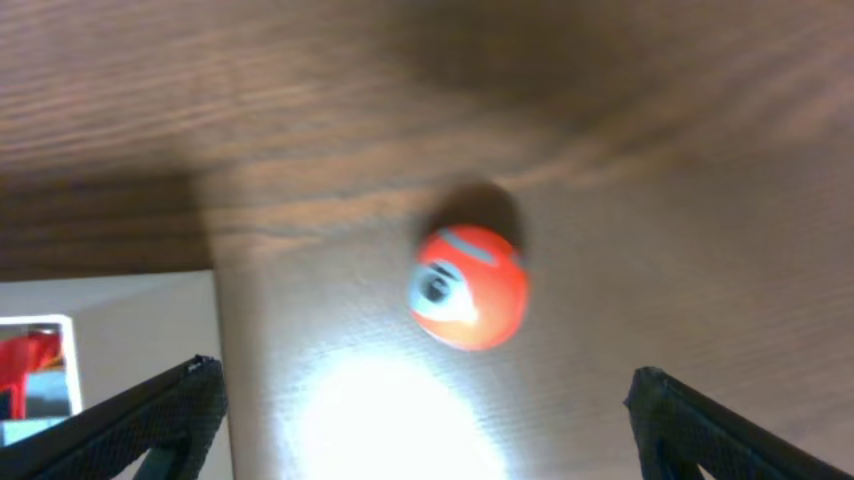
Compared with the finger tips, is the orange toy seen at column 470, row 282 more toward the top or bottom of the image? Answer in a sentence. The orange toy seen at column 470, row 282 is nearer the top of the image than the finger tips.
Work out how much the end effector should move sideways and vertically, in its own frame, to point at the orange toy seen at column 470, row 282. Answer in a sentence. Move the gripper 20 millimetres to the right and 25 millimetres down.
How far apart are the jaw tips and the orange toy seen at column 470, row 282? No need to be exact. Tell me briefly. About 98 millimetres.
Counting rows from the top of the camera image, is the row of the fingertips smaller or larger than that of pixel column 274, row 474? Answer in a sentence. The row number is smaller for the fingertips.
